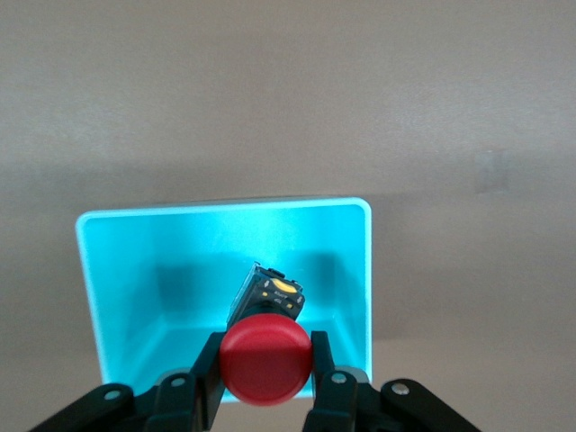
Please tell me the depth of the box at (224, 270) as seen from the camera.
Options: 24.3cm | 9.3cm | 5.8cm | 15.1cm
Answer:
24.3cm
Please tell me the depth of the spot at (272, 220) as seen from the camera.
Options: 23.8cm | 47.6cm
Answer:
23.8cm
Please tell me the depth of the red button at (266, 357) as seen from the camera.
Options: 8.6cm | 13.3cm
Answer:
13.3cm
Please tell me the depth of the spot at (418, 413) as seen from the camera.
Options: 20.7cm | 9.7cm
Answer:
9.7cm
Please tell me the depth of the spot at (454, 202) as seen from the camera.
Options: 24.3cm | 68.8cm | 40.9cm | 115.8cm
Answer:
24.3cm
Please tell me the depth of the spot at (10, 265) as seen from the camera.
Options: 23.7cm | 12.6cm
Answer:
23.7cm
